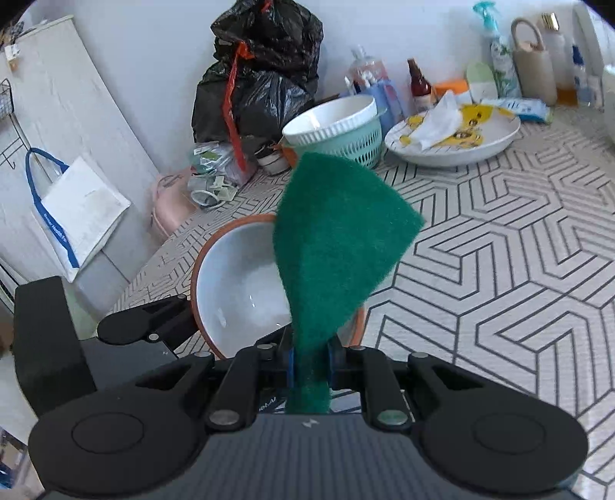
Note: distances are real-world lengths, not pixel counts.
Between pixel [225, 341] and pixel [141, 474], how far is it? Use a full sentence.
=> The estimated distance from pixel [225, 341] to pixel [141, 474] is 138mm.
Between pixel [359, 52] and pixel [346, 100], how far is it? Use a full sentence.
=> The estimated distance from pixel [359, 52] to pixel [346, 100] is 156mm.
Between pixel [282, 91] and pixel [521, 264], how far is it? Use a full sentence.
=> The estimated distance from pixel [282, 91] to pixel [521, 264] is 476mm.
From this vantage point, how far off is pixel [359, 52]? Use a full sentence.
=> Looking through the camera, pixel [359, 52] is about 432mm away.
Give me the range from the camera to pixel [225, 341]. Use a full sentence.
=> The camera sees pixel [225, 341] at a depth of 169mm.
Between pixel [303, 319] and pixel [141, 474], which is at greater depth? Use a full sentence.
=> In this photo, of pixel [303, 319] and pixel [141, 474], the more distant one is pixel [303, 319].
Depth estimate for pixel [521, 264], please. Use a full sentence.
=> The camera is separated from pixel [521, 264] by 177mm.
